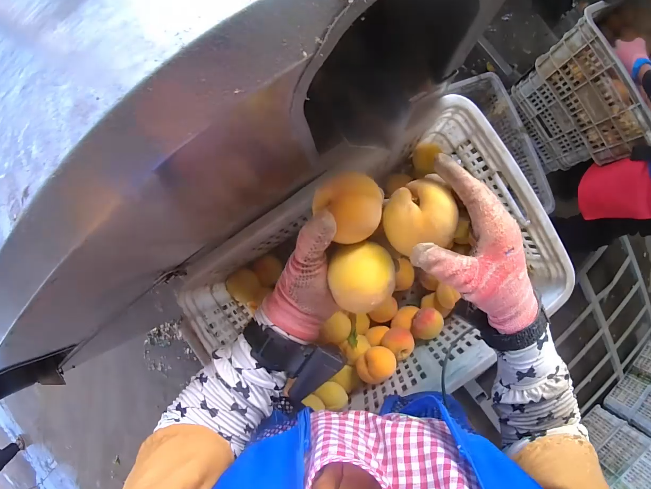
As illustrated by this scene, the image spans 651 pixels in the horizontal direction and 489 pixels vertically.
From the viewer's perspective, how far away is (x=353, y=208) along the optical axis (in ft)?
0.85

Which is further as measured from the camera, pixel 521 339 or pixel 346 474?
pixel 521 339

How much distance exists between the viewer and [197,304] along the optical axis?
478 millimetres

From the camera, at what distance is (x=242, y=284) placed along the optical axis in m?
0.61

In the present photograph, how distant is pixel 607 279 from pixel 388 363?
1662 mm

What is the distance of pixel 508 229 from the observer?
0.24m

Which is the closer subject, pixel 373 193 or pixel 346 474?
pixel 346 474

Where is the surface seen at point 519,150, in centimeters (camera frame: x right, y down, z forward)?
(72.3, -34.0, 102.9)

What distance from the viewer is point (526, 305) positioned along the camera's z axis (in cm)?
25.1

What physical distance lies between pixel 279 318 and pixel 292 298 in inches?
1.01

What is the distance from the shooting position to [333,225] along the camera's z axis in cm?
25.5

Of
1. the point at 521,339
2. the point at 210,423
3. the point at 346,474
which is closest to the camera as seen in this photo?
the point at 346,474

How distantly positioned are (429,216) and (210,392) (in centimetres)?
27.1

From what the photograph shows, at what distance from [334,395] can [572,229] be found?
1.84 m

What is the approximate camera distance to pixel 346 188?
10.18 inches

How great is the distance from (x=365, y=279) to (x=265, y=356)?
0.406 ft

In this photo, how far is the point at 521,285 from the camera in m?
0.24

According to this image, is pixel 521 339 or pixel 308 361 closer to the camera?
pixel 521 339

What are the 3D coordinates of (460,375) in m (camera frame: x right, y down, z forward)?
(0.188, 0.188, 0.408)

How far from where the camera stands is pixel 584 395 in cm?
121.9

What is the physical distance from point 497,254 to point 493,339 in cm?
9.8

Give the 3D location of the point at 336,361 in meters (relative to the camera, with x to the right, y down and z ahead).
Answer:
(0.010, 0.115, 0.305)

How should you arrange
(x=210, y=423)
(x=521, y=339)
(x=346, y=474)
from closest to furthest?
(x=346, y=474), (x=521, y=339), (x=210, y=423)
